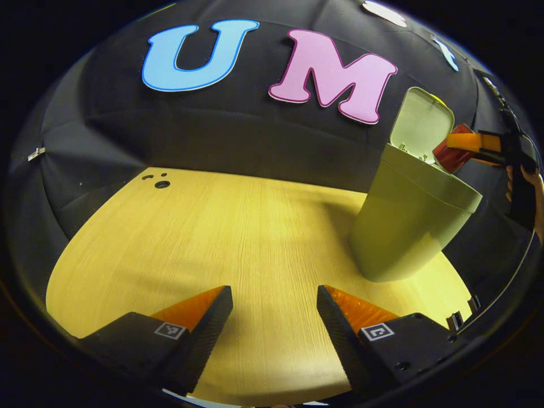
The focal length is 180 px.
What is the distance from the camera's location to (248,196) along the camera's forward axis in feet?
1.821

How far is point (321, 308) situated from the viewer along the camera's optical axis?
0.406ft

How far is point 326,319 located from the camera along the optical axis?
105 mm

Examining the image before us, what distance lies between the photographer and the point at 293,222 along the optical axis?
47.4cm

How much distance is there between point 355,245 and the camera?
39.8 cm

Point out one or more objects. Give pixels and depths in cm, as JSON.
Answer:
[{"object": "bin", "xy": [408, 221], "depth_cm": 23.1}, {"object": "bench", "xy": [226, 238], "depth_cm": 38.0}]

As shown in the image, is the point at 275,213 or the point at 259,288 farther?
the point at 275,213

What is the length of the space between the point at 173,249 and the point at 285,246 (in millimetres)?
241

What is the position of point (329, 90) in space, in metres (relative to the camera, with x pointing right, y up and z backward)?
(0.164, 0.370, -0.405)

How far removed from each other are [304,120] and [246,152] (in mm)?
218

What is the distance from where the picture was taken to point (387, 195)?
29.7 cm

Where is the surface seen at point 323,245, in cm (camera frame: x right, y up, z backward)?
(12.3, -11.1, -41.1)

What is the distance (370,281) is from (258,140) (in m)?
0.536

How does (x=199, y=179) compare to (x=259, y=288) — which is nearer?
(x=259, y=288)

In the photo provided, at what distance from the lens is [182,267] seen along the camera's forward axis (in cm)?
28.6

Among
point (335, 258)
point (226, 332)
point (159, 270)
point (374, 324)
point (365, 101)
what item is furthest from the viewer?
point (365, 101)

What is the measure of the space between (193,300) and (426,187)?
1.027ft

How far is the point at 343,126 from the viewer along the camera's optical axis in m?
0.488
